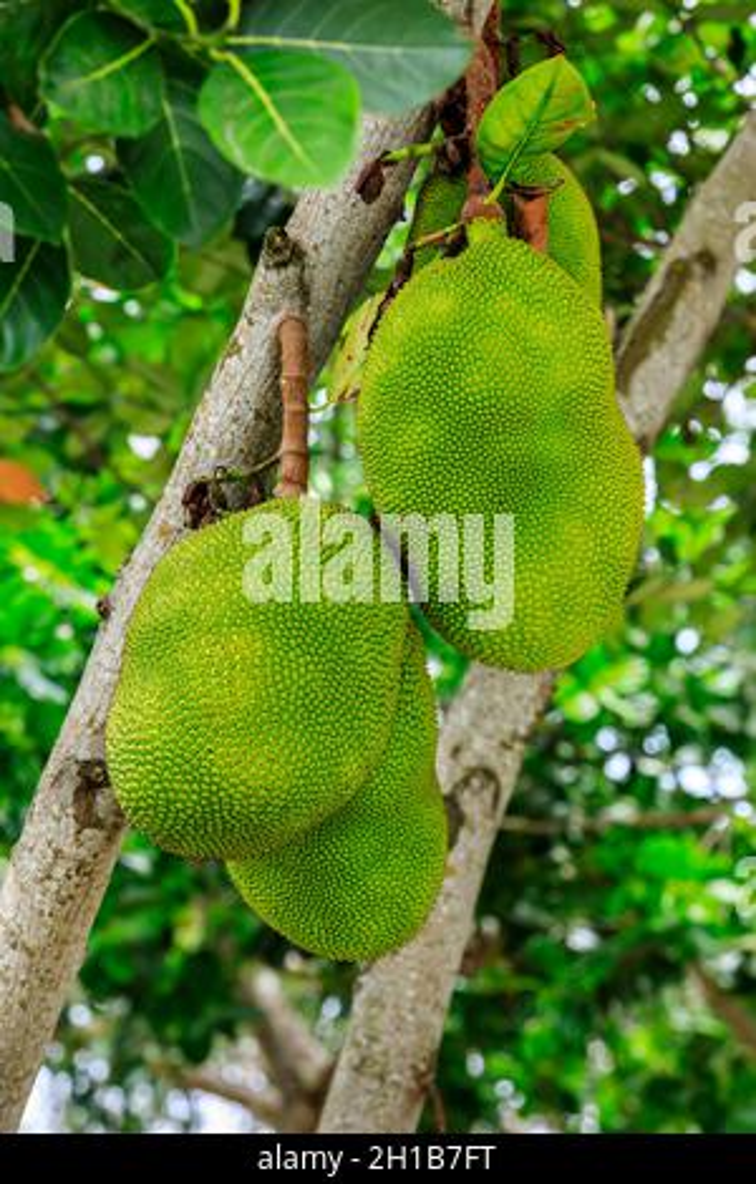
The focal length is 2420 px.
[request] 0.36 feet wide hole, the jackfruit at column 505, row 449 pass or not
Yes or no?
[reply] No.
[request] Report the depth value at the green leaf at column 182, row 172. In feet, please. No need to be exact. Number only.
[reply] 5
